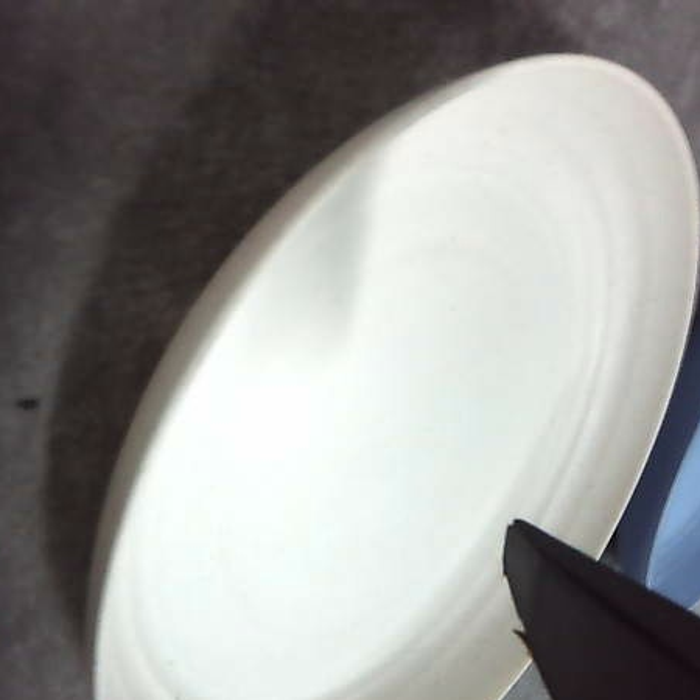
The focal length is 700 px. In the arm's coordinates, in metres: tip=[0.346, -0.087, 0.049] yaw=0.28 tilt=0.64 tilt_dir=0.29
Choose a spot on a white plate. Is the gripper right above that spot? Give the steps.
White plate: pixel (430, 357)
Going straight down, the gripper lands at: (183, 491)
Gap right in the image ≈ 0.073 m
Gap up in the image ≈ 0.013 m
Image right, in the arm's axes = (cos(yaw), sin(yaw)) = (cos(0.28), sin(0.28)) = (0.961, 0.276)
Image up, in the arm's axes = (-sin(yaw), cos(yaw)) = (-0.276, 0.961)
Move = gap right × image right + gap up × image up = 0.073 × (0.961, 0.276) + 0.013 × (-0.276, 0.961) = (0.067, 0.033) m
New position = tip + move = (0.346, -0.087) + (0.067, 0.033) = (0.413, -0.054) m
Length of the move = √(0.067² + 0.033²) = 0.075 m
Lined up (within 0.02 m)? 0.075 ≥ 0.02, so no
